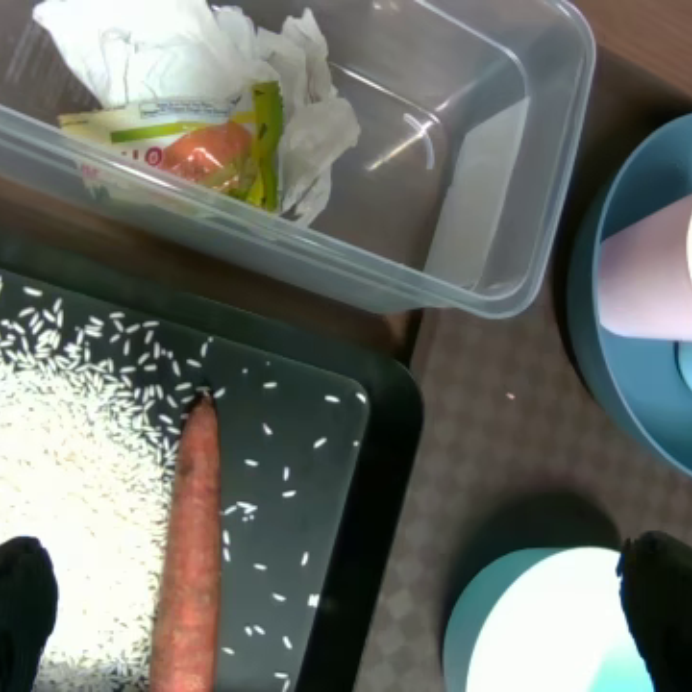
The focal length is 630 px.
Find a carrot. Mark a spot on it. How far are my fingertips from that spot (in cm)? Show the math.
Where the fingertips would meet: at (326, 568), depth ≈ 9.5 cm
Carrot: at (185, 631), depth ≈ 25.0 cm
Ahead = object depth − fingertip depth = 25.0 − 9.5 = 15.5 cm
Right of the fingertips ≈ -5.9 cm
Down from the fingertips ≈ 8.1 cm
Total distance = √(ahead² + right² + down²) = √(15.5² + (-5.9)² + 8.1²) = 18.5 cm
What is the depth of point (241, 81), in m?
0.255
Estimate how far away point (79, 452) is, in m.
0.264
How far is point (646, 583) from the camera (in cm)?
8.7
